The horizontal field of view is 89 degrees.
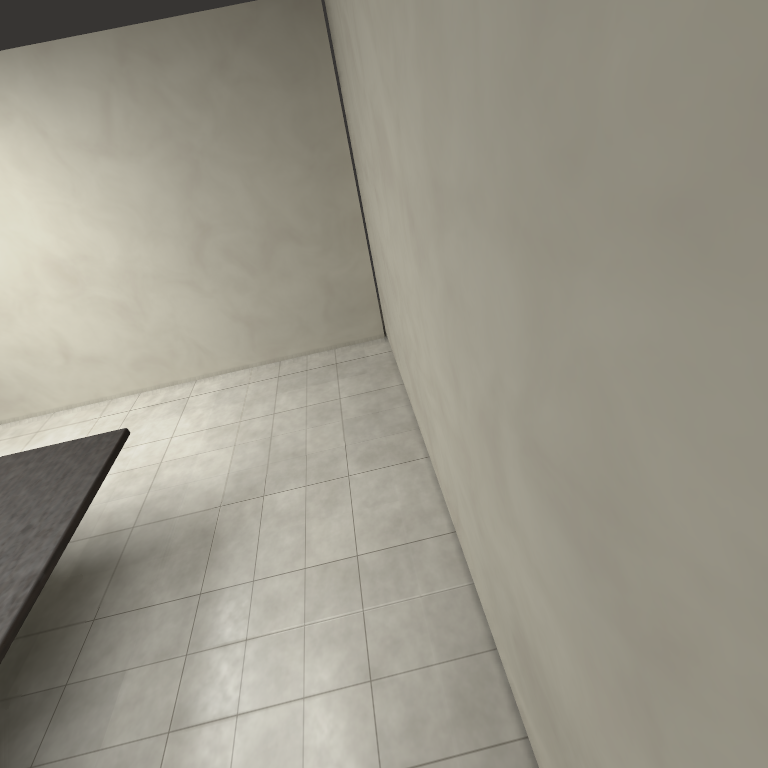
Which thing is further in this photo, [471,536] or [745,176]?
[471,536]

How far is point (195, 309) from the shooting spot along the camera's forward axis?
366.5 cm

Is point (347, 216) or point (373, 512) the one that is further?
point (347, 216)

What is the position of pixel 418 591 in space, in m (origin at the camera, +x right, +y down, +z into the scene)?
(0.177, 1.064, 1.979)

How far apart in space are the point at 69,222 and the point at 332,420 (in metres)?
2.651

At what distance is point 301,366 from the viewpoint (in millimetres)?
3961

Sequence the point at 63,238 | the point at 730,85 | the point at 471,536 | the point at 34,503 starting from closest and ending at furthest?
the point at 730,85 → the point at 471,536 → the point at 34,503 → the point at 63,238

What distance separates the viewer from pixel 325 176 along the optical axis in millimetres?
3208

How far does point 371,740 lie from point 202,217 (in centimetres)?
360.8

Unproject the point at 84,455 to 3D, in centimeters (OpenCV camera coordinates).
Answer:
(-163.5, 39.0, 210.5)

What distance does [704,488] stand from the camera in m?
0.361

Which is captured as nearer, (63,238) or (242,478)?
(242,478)

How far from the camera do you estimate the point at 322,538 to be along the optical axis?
7.604 ft

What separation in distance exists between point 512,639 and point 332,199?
3.287 m

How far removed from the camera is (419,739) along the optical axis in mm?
1525

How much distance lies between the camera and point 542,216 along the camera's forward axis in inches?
20.93

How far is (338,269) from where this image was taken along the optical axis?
3662mm

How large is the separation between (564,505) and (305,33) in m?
3.450

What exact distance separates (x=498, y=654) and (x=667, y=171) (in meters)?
1.968

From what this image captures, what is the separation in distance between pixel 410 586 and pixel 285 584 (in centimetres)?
69.3

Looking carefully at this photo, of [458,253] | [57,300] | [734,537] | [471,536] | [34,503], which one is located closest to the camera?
[734,537]

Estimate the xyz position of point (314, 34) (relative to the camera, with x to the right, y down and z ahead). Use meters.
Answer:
(-0.487, -2.451, 2.705)

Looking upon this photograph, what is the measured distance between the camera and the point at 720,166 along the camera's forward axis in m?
0.279
